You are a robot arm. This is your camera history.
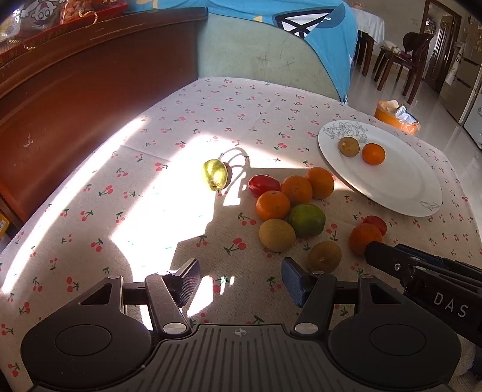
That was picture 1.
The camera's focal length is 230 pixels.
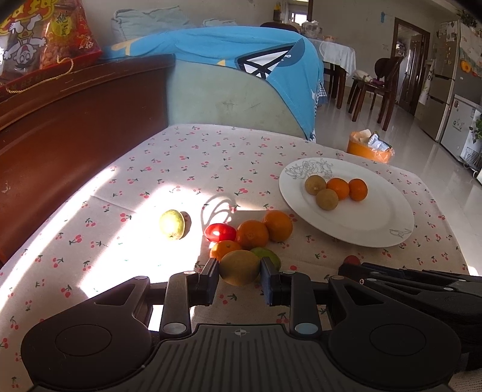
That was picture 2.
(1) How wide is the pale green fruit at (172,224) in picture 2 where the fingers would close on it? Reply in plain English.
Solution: Approximately 27 mm.
